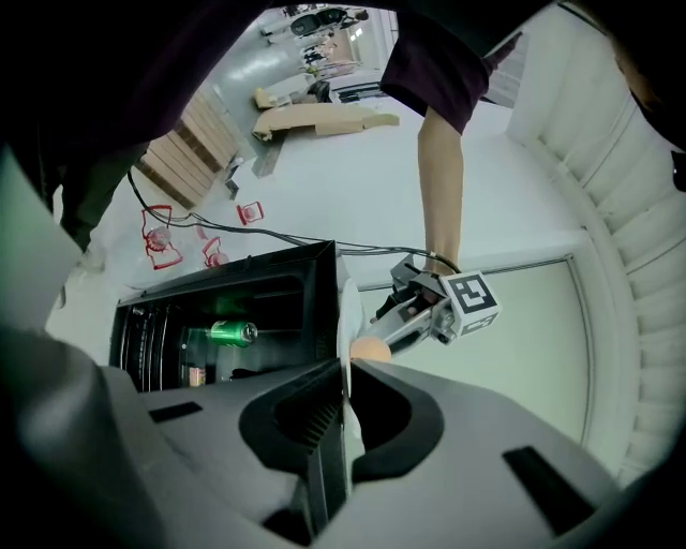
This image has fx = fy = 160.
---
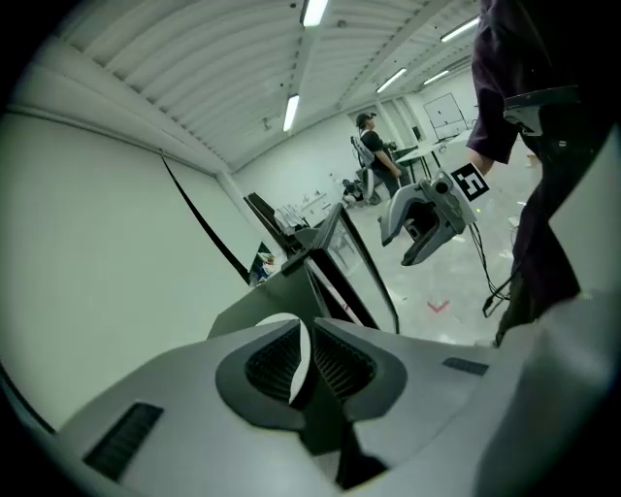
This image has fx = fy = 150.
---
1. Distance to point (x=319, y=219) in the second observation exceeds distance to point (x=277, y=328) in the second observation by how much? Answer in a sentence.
The difference in camera distance, point (x=319, y=219) in the second observation minus point (x=277, y=328) in the second observation, is 159.3 inches.
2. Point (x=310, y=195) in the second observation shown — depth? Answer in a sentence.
The depth of point (x=310, y=195) in the second observation shown is 164.8 inches.
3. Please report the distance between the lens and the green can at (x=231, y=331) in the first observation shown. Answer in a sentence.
The distance from the camera to the green can at (x=231, y=331) in the first observation shown is 12.7 inches.
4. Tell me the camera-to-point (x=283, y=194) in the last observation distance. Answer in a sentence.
Point (x=283, y=194) in the last observation has a depth from the camera of 158.3 inches.
